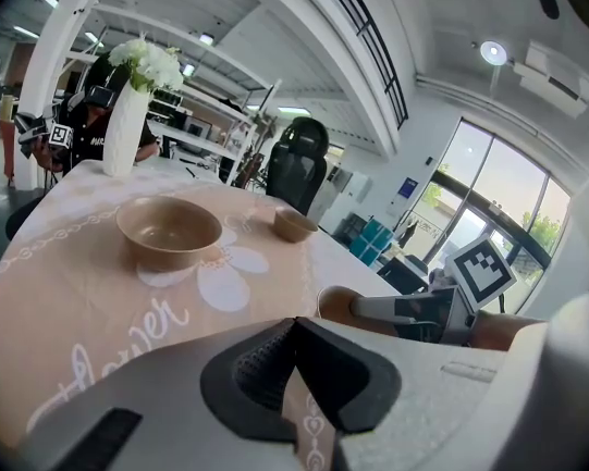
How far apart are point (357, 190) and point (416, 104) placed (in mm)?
2878

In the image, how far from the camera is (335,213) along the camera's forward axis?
4.008 meters

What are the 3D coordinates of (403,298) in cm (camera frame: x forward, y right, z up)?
(16.1, 12.3, -7.2)

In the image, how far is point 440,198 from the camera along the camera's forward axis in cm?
297.9

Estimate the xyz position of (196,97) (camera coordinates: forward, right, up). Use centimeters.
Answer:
(107.9, -86.8, 122.9)

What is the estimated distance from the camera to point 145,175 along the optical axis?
299 mm

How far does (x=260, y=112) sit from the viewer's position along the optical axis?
4.834ft

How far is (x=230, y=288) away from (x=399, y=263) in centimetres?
151.4

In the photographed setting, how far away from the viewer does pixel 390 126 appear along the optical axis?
260.2 centimetres

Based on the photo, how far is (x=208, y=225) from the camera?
20.1 centimetres

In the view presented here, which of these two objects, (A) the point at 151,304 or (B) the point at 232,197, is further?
(B) the point at 232,197

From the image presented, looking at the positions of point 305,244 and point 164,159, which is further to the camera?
point 164,159

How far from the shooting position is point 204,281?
0.173 meters

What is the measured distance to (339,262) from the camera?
417mm

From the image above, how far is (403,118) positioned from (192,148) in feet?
14.942

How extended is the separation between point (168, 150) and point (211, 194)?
2.230m

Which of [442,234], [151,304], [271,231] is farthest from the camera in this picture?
[442,234]

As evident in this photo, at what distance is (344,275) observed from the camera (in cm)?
36.5

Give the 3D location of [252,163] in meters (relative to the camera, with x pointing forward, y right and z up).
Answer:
(2.144, -0.588, 0.997)

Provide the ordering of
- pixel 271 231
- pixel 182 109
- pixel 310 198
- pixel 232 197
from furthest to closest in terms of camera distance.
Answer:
1. pixel 182 109
2. pixel 310 198
3. pixel 232 197
4. pixel 271 231

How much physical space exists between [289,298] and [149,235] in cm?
20.0

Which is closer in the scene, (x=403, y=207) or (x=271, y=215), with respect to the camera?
(x=271, y=215)

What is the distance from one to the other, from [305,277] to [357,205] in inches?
157.79
